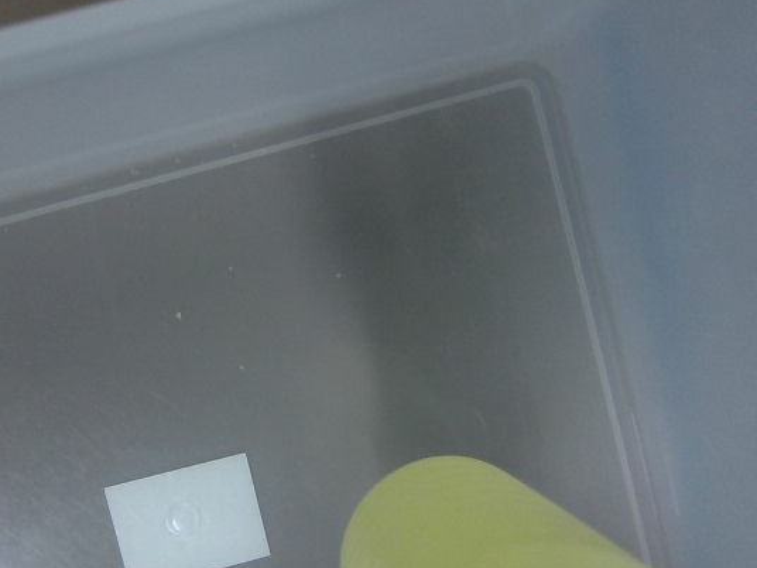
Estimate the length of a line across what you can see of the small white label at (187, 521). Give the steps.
Actual span ~ 4.5 cm
Endpoints: (118, 539), (257, 504)
Apparent span = sqrt((257 - 118)**2 + (539 - 504)**2) = 143 px
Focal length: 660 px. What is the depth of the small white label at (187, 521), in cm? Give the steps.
Depth = focal length * actual span / apparent span = 660 * 4.5 / 143 = 20.8 cm
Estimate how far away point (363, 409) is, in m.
0.209
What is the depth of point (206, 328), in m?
0.203
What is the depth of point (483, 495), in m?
0.152
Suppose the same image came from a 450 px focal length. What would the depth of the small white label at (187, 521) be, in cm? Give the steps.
Depth = focal length * actual span / apparent span = 450 * 4.5 / 143 = 14.2 cm
